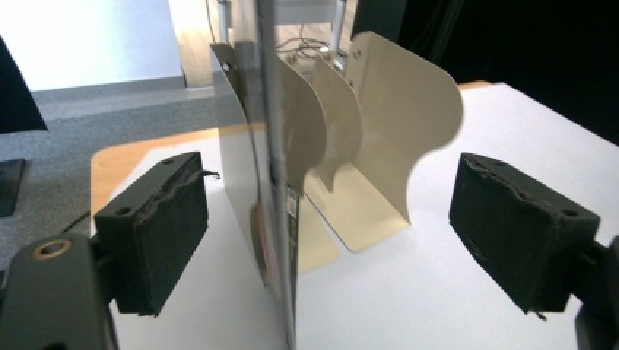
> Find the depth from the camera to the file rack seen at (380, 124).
360 mm
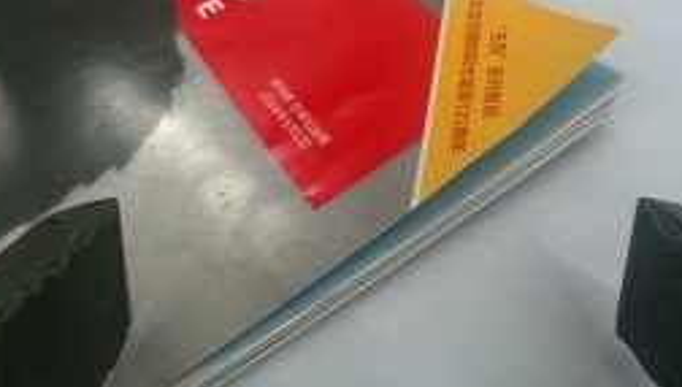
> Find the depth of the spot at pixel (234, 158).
135 mm
